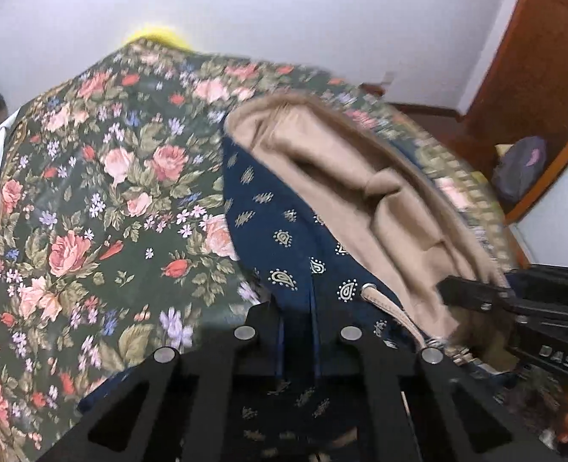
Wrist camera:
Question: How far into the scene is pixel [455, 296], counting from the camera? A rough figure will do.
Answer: Close to 5 inches.

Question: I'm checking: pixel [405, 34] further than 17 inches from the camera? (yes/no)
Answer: Yes

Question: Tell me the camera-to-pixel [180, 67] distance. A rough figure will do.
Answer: Looks like 14 inches.

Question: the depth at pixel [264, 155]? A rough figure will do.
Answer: Roughly 8 inches from the viewpoint.

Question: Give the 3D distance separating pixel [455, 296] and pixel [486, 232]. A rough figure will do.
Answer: Somewhere around 8 inches.

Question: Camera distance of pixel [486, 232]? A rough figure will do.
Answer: Roughly 10 inches.

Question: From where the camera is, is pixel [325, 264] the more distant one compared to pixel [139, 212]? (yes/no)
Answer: No

